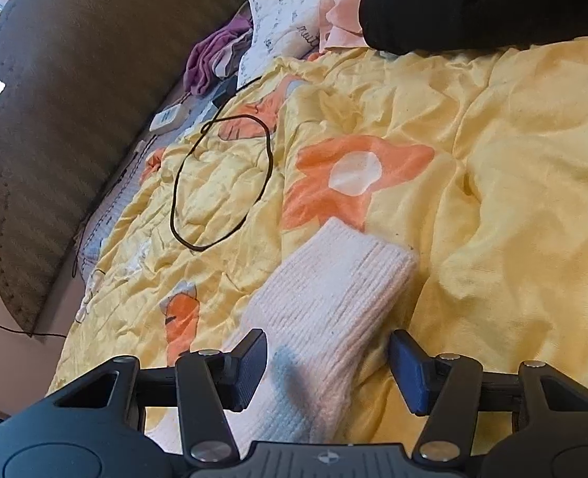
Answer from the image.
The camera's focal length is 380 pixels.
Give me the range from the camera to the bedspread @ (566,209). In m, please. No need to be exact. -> ~0.11 m
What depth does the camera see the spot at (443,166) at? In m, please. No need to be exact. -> ~0.16 m
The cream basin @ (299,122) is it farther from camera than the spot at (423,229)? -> not in view
